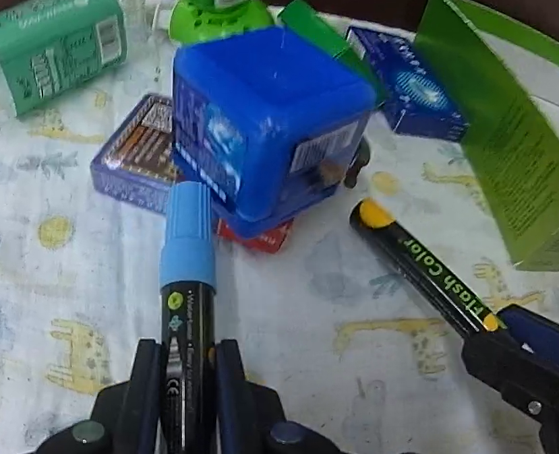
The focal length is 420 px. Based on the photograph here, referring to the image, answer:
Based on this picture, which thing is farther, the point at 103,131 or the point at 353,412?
the point at 103,131

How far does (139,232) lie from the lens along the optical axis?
162 millimetres

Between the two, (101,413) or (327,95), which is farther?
(327,95)

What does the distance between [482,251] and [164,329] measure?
0.172m

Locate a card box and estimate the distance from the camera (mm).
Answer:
[136, 151], 167 mm

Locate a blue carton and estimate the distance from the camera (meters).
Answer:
(414,90), 0.250 meters

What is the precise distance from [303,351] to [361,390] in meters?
0.027

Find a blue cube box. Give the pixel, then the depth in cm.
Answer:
(265,131), 10.9 cm

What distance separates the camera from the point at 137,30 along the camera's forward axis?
21.1 cm

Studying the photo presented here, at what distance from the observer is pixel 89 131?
0.627 feet

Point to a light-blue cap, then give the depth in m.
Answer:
(189, 241), 0.123 m

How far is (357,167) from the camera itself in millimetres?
192

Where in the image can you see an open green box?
[549, 145]

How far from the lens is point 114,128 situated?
0.195 m

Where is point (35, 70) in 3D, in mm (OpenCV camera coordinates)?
(-118, -82, 171)

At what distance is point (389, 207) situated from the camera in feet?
0.673

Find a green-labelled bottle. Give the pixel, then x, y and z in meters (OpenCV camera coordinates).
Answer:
(28,58), at (-0.118, -0.087, 0.164)

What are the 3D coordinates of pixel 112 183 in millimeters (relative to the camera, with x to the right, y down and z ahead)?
(-69, -19, 163)

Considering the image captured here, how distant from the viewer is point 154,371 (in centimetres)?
9.6

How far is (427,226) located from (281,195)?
105 millimetres

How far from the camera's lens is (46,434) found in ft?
0.351

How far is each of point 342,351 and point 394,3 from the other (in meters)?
0.273

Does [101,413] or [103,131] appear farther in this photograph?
[103,131]
